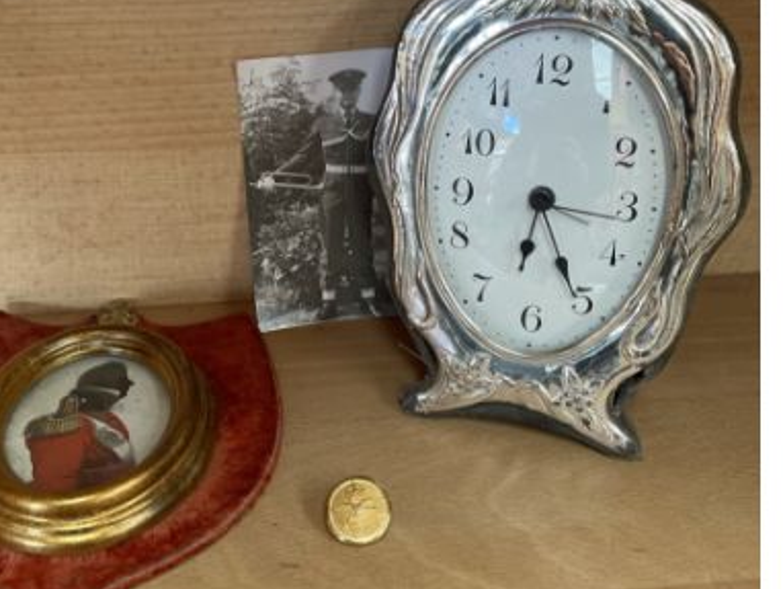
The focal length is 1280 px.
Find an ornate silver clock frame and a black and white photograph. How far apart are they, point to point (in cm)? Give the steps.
Ornate silver clock frame: at (699, 156), depth ≈ 45.0 cm
Black and white photograph: at (314, 185), depth ≈ 52.5 cm
Offset in the image plane ≈ 13.5 cm
Depth offset = 52.5 - 45.0 = 7.5 cm
Distance = √(offset in the image plane² + depth offset²) = √(13.5² + 7.5²) = 15.4 cm
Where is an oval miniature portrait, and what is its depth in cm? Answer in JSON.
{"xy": [87, 423], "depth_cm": 47.9}
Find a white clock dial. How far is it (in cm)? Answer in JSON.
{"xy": [548, 189], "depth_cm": 46.9}
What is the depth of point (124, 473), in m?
0.462
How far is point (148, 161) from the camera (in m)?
0.528
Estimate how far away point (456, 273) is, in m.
0.476
